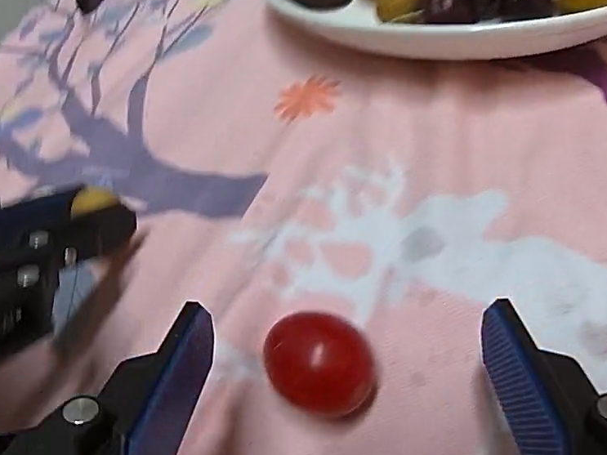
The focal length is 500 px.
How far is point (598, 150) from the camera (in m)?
0.181
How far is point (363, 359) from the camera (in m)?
0.129
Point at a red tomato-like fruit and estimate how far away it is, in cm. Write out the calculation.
Location: (319, 361)
Edge pixels: (267, 336), (373, 389)
Apparent size = sqrt((373 - 267)**2 + (389 - 336)**2) = 119 px
Actual size ~ 3.2 cm
Depth = focal length * actual size / apparent size = 500 * 3.2 / 119 = 13.4 cm
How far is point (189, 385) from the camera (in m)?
0.102
